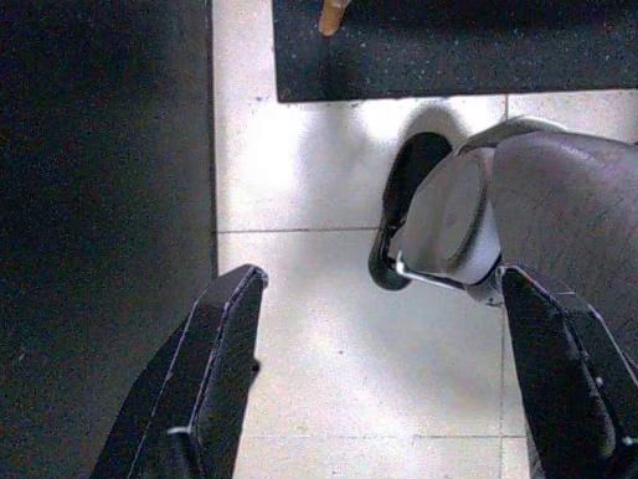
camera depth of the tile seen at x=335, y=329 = 26.2 in
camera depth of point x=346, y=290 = 25.7 in
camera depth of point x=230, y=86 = 23.8 in
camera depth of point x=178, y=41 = 20.0 in
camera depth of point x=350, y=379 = 26.7 in
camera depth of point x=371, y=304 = 25.7 in
